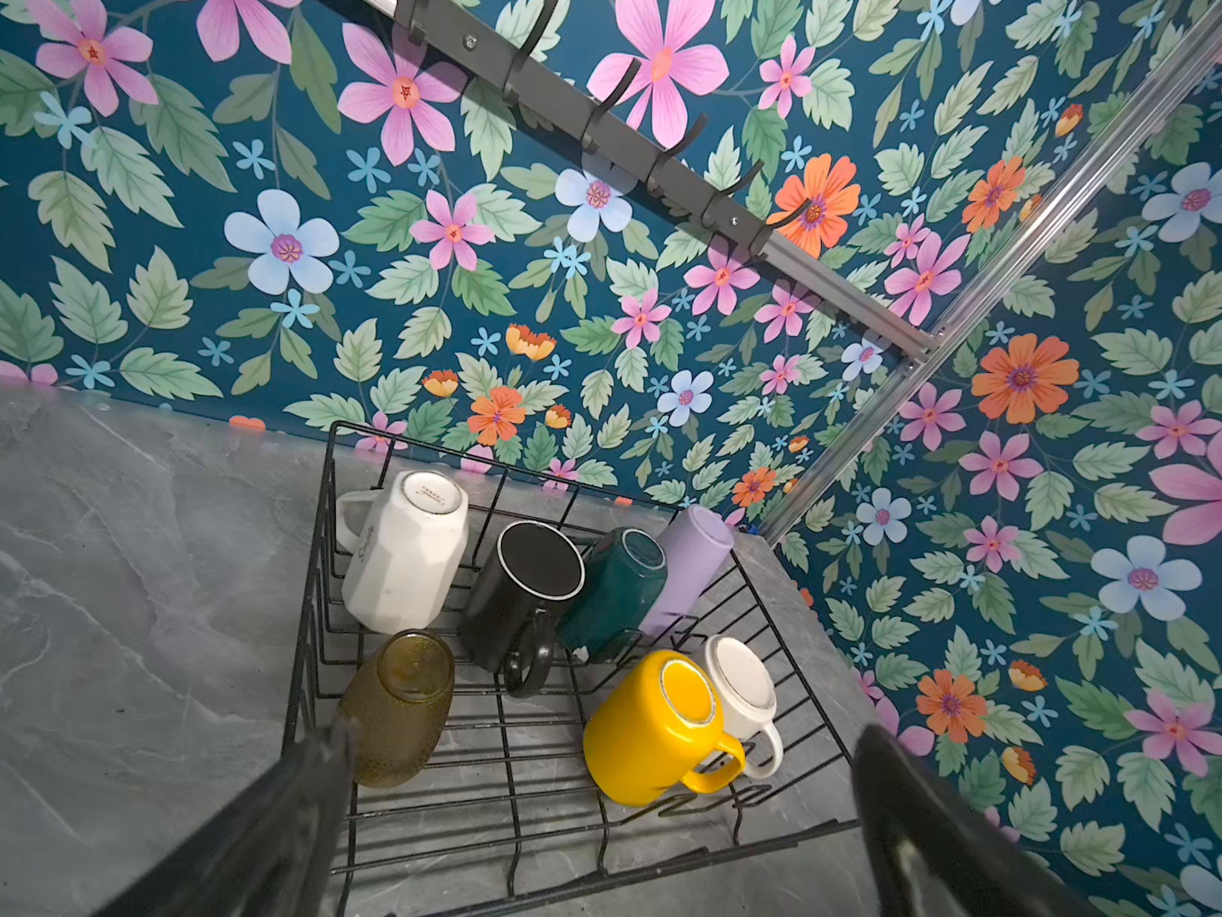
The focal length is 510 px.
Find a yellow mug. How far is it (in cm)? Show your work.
Position in the image: (655, 730)
Endpoints: (589, 770), (718, 704)
Apparent span = √((718 - 589)² + (770 - 704)²) = 145 px
Real span ≈ 11.5 cm
Depth = focal length · real span / apparent span = 510 · 11.5 / 145 = 40.4 cm
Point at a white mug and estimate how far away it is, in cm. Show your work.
Position in the image: (411, 542)
Endpoints: (352, 552), (463, 552)
Apparent span = 463 - 352 = 111 px
Real span ≈ 8.6 cm
Depth = focal length · real span / apparent span = 510 · 8.6 / 111 = 39.5 cm
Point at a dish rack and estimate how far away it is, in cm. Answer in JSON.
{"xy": [502, 816], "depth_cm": 38.6}
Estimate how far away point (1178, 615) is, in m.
0.56
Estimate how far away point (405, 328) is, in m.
0.55
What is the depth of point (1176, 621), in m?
0.56
